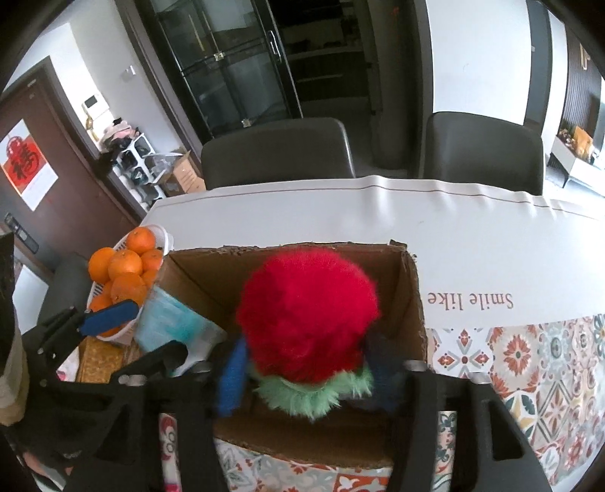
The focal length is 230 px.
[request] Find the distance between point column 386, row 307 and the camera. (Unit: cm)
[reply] Its depth is about 23.2 cm.
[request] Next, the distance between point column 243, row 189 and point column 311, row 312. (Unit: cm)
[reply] It comes to 47.1 cm.
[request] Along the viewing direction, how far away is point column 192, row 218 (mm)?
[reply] It's 503 mm away.
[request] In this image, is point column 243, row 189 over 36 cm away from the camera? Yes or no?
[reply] Yes.
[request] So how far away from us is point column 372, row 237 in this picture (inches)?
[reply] Somewhere near 14.0 in.
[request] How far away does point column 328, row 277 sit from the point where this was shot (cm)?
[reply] The camera is 11.1 cm from point column 328, row 277.
